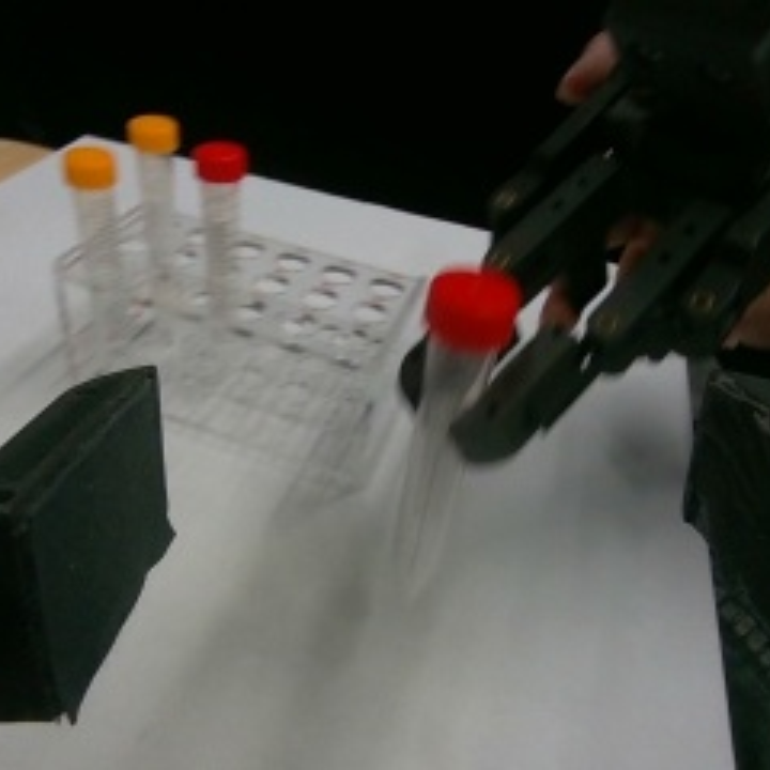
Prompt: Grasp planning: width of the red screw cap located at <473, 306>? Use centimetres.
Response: My estimate is 2.1 centimetres.

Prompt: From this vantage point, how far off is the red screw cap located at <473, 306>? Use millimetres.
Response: Approximately 157 millimetres.

